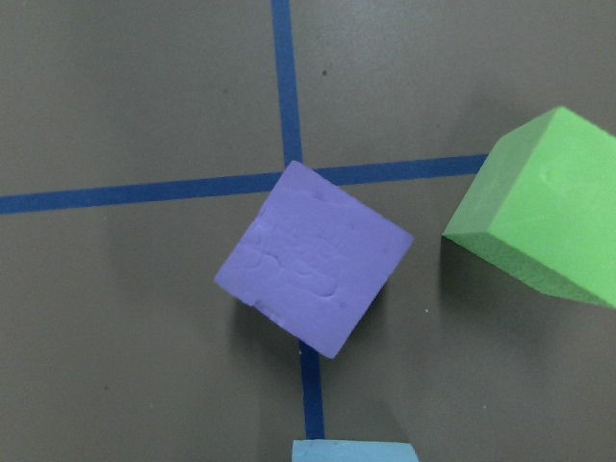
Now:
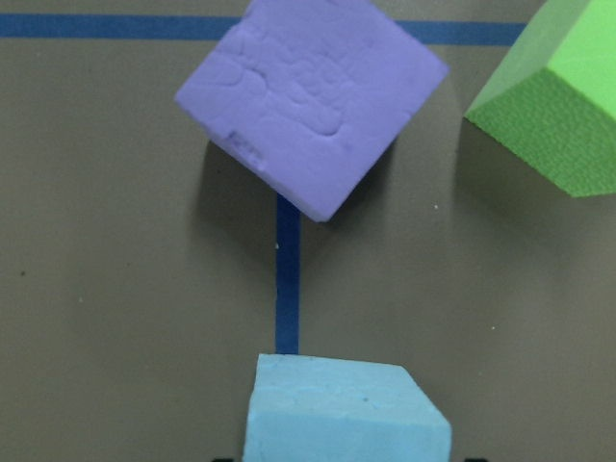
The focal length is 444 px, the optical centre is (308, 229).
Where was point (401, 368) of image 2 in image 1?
[409, 445]
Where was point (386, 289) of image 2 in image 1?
[391, 381]
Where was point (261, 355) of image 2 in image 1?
[295, 442]
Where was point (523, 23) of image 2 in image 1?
[483, 155]
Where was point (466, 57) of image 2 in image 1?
[440, 186]
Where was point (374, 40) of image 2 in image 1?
[355, 223]
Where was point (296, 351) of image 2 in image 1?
[323, 436]
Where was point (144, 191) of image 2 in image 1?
[193, 316]
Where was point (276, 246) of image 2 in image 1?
[299, 352]
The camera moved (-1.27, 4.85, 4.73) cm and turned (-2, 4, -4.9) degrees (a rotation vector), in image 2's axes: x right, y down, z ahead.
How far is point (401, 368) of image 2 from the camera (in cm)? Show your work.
Same point in image 1: (409, 445)
Lens distortion: small
With the camera's turn undone = (409, 445) rotated by (2, -4, 4.9) degrees = (358, 430)
Shift in y = 430 - 368 = 62 px
Pixels from centre = 430 - 229 = 201 px
Depth = (focal length · move down - pixels from centre · move ahead) / shift = (444 · 4.85 - 201 · 4.73) / 62 = (2153.4 - 950.73) / 62 = 1202.67 / 62 = 19.4 cm
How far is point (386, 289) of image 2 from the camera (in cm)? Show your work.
Same point in image 1: (391, 381)
Lens distortion: small
With the camera's turn undone = (391, 381) rotated by (2, -4, 4.9) degrees = (346, 368)
Shift in y = 368 - 289 = 79 px
Pixels from centre = 368 - 229 = 139 px
Depth = (focal length · move down - pixels from centre · move ahead) / shift = (444 · 4.85 - 139 · 4.73) / 79 = (2153.4 - 657.47) / 79 = 1495.93 / 79 = 18.9 cm
